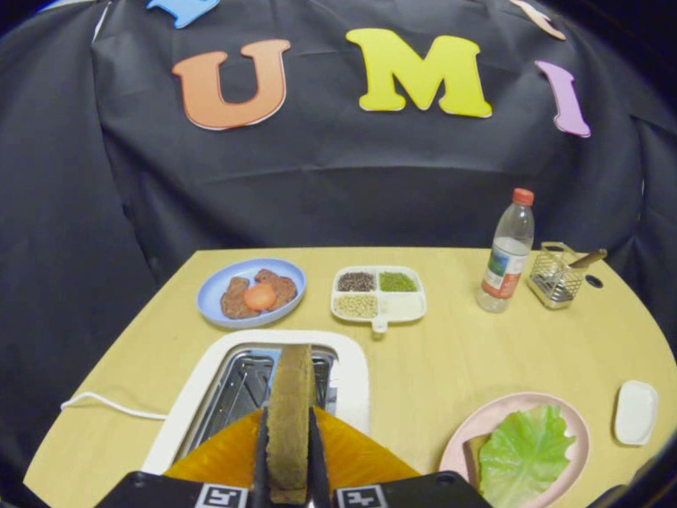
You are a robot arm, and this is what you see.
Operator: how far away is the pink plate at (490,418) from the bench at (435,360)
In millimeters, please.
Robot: It's about 137 millimetres.
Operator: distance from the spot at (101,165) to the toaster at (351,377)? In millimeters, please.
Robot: approx 872 millimetres
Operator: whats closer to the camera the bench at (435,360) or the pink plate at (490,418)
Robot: The nearer one is the pink plate.
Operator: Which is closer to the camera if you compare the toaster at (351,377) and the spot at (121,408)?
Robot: The toaster at (351,377) is closer.
